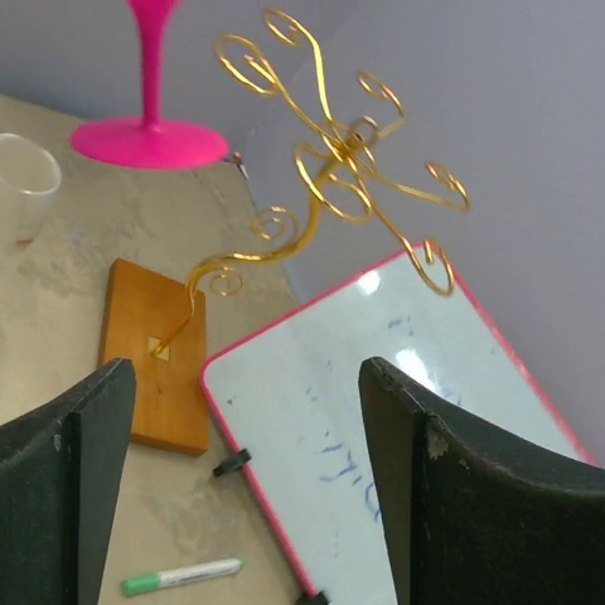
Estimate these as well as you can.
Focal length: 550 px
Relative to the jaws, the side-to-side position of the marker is 8.7 centimetres to the left.
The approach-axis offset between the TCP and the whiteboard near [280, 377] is 22.5 centimetres.
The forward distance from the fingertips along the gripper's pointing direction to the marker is 2.5 centimetres.
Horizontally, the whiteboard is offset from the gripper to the right.
